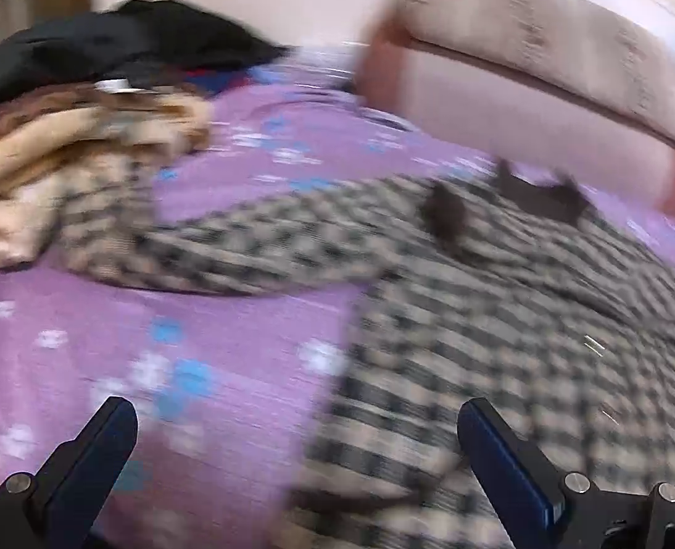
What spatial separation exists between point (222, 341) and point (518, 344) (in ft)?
0.77

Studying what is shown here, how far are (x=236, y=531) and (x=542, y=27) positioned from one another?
856mm

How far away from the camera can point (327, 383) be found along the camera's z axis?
9.51 inches

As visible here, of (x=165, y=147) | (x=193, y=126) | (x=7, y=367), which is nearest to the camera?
(x=7, y=367)

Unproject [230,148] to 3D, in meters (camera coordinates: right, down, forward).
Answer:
(-0.147, -0.178, 0.498)

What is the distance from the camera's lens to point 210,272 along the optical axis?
26.6 cm

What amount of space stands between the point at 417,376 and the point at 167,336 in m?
0.18

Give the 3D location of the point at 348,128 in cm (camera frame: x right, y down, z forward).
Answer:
(2.3, -24.6, 60.7)

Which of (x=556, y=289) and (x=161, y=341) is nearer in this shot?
(x=161, y=341)

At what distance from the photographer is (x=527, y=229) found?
1.247 ft

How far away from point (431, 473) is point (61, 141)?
15.46 inches

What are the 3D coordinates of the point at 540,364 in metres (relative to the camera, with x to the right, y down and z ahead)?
(0.166, 0.070, 0.270)

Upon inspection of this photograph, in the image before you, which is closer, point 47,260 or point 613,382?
point 613,382

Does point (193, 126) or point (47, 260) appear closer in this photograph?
point (47, 260)

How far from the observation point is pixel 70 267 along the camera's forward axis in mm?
267

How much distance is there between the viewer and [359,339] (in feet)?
0.89

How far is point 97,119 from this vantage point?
0.29 metres

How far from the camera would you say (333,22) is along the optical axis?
818mm

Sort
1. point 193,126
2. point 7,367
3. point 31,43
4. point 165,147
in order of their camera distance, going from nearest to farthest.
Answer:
point 7,367, point 31,43, point 165,147, point 193,126

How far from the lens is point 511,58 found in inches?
22.12

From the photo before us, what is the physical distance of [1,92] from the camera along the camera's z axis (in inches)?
9.00

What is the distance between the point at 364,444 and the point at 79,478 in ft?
0.55

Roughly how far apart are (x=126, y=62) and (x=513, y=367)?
53.8cm
